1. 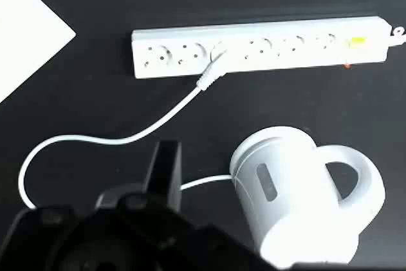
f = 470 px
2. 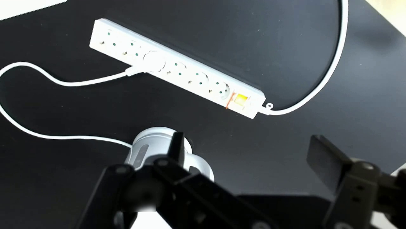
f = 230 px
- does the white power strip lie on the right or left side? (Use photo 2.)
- Left
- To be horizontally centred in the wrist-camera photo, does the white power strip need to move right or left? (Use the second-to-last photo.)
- Left
